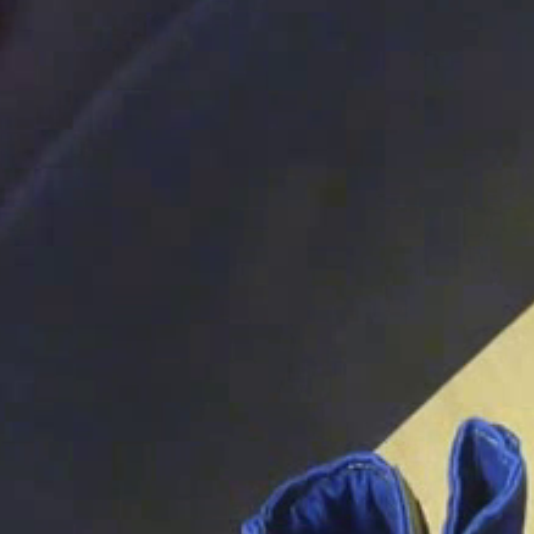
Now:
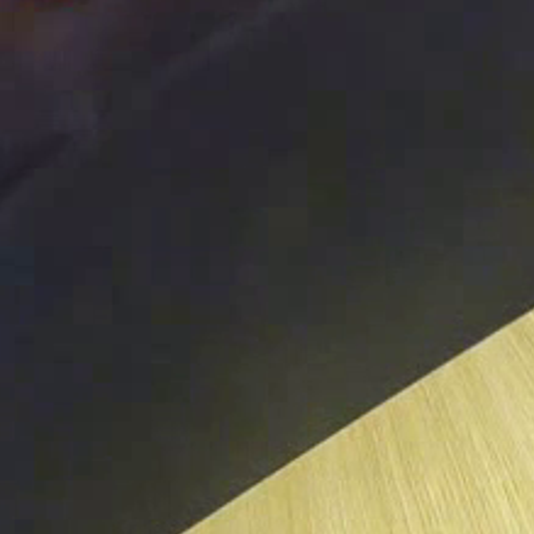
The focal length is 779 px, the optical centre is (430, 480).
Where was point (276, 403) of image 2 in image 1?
[218, 513]
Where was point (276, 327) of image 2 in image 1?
[187, 450]
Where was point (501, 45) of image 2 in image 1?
[302, 127]
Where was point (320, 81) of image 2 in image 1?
[127, 219]
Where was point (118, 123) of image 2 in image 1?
out of view
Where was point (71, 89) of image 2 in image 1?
out of view
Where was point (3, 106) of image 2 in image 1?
out of view
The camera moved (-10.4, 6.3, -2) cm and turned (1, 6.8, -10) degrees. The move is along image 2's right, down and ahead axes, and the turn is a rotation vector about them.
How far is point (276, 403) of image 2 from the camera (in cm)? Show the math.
In image 1: (218, 513)
Lens distortion: too large to triangulate
Depth by eye ≈ 51.8 cm
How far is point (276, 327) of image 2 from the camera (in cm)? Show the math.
In image 1: (187, 450)
Lens distortion: too large to triangulate
Depth by eye ≈ 46.5 cm
